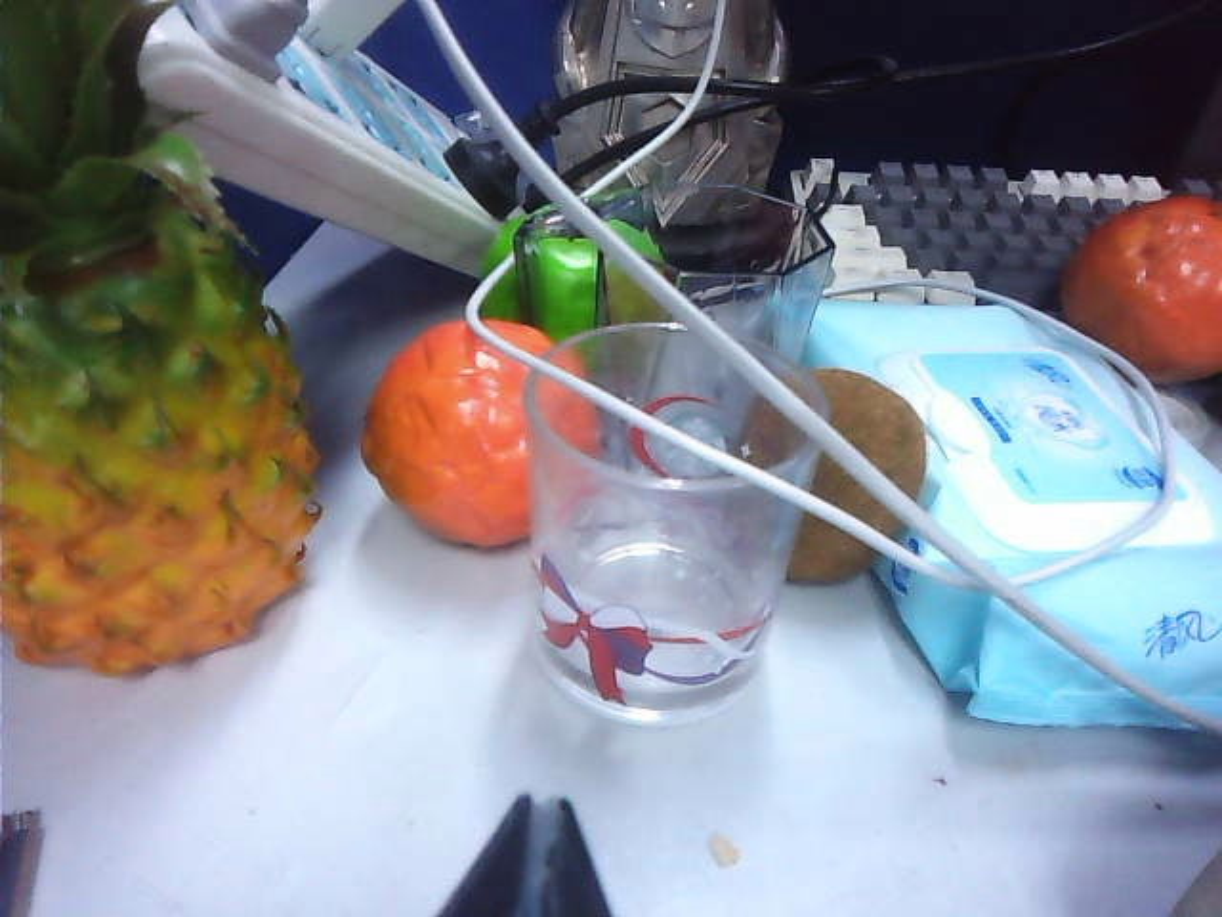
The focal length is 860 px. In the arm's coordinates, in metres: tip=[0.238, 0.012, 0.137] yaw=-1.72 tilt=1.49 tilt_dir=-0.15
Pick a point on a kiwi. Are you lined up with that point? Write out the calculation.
Kiwi: pixel (881, 423)
Spot straight below the gripper: below the image
Gap right in the image ≈ 0.086 m
Gap up in the image ≈ 0.171 m
Image right, in the arm's axes = (cos(yaw), sin(yaw)) = (cos(-1.72), sin(-1.72)) = (-0.149, -0.989)
Image up, in the arm's axes = (-sin(yaw), cos(yaw)) = (0.989, -0.149)
Move = gap right × image right + gap up × image up = 0.086 × (-0.149, -0.989) + 0.171 × (0.989, -0.149) = (0.156, -0.111) m
Target = tip + move = (0.238, 0.012) + (0.156, -0.111) = (0.394, -0.099) m
Length of the move = √(0.156² + (-0.111)²) = 0.191 m
Lined up (within 0.02 m)? 0.191 ≥ 0.02, so no
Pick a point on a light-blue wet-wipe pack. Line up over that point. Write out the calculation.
Light-blue wet-wipe pack: pixel (1039, 516)
Spot straight below the gripper: below the image
Gap right in the image ≈ 0.138 m
Gap up in the image ≈ 0.160 m
Image right, in the arm's axes = (cos(yaw), sin(yaw)) = (cos(-1.72), sin(-1.72)) = (-0.149, -0.989)
Image up, in the arm's axes = (-sin(yaw), cos(yaw)) = (0.989, -0.149)
Move = gap right × image right + gap up × image up = 0.138 × (-0.149, -0.989) + 0.160 × (0.989, -0.149) = (0.138, -0.160) m
Target = tip + move = (0.238, 0.012) + (0.138, -0.160) = (0.376, -0.148) m
Length of the move = √(0.138² + (-0.160)²) = 0.211 m
Lined up already (within 0.02 m)? 0.211 ≥ 0.02, so no
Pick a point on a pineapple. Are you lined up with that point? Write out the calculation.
Pineapple: pixel (134, 383)
Spot straight below the gripper: below the image
Gap right in the image ≈ -0.105 m
Gap up in the image ≈ 0.118 m
Image right, in the arm's axes = (cos(yaw), sin(yaw)) = (cos(-1.72), sin(-1.72)) = (-0.149, -0.989)
Image up, in the arm's axes = (-sin(yaw), cos(yaw)) = (0.989, -0.149)
Move = gap right × image right + gap up × image up = -0.105 × (-0.149, -0.989) + 0.118 × (0.989, -0.149) = (0.132, 0.086) m
Target = tip + move = (0.238, 0.012) + (0.132, 0.086) = (0.370, 0.098) m
Length of the move = √(0.132² + 0.086²) = 0.158 m
Lined up (within 0.02 m)? 0.158 ≥ 0.02, so no
